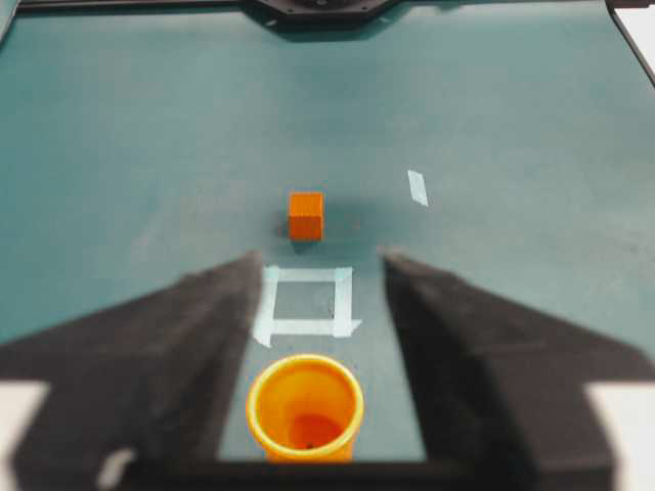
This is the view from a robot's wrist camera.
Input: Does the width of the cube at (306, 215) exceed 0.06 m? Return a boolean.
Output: False
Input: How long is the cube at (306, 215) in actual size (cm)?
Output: ~3.7 cm.
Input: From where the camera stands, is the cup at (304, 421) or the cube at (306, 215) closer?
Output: The cup.
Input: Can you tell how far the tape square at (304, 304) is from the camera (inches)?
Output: ~17.7 in.
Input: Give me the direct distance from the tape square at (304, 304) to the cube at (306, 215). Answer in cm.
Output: ~6.7 cm.
